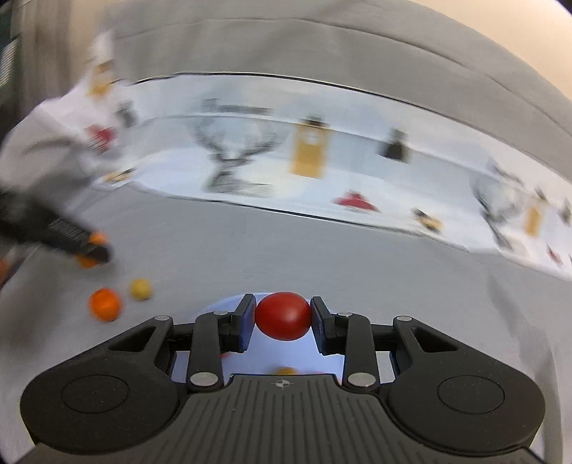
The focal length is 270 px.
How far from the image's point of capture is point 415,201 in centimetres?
49.4

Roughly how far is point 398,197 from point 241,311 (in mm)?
471

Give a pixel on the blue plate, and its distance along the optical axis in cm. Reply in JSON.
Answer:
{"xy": [229, 302], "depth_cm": 27.2}

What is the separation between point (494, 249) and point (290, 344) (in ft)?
1.545

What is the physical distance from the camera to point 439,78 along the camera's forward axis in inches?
15.18

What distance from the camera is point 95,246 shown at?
0.191m

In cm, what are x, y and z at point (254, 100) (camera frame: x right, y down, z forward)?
(-5.7, -26.6, 46.4)

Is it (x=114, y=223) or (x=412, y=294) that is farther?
(x=114, y=223)

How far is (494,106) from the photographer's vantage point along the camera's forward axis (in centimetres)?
38.2

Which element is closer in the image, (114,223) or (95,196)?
(114,223)

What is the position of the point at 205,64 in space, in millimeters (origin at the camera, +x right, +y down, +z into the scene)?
(-152, -340, 424)

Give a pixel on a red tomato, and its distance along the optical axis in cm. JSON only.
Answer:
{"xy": [282, 316], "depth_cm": 12.7}

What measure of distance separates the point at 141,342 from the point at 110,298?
0.220m

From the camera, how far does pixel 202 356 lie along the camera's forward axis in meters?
0.067

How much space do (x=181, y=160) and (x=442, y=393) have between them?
558mm

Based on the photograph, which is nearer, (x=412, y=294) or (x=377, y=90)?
(x=412, y=294)

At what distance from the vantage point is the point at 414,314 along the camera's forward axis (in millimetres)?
304

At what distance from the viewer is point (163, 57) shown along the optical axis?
0.421 m

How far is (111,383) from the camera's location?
0.157 feet
